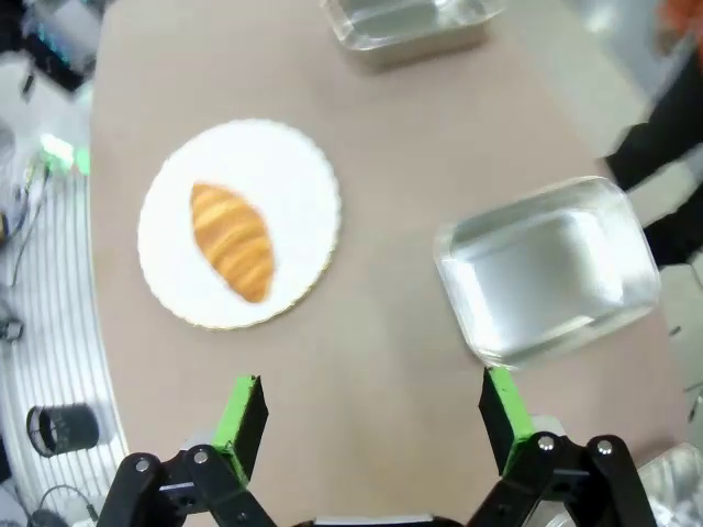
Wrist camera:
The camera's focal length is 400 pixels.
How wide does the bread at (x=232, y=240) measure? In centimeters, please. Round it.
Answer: Something like 7 centimeters.
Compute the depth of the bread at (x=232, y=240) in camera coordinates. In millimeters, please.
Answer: 345 millimeters from the camera.
